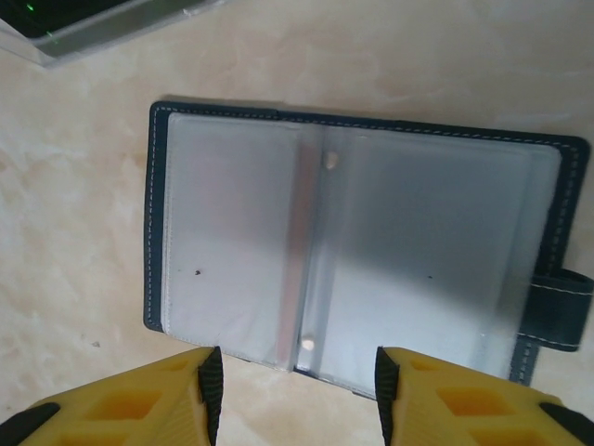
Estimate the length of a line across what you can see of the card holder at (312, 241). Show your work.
Real size ≈ 16.4 cm
Edges: (145, 236), (582, 276)
Size in pixels = √((582 - 145)² + (276 - 236)²) = 439 px
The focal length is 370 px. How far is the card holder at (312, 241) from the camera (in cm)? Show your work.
Distance = focal length · real size / size in pixels = 370 · 16.4 / 439 = 13.8 cm
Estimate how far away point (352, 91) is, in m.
0.131
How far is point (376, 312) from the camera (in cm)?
13.0
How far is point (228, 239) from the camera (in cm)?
14.4
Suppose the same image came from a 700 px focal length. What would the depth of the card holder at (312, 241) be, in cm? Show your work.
Distance = focal length · real size / size in pixels = 700 · 16.4 / 439 = 26.2 cm
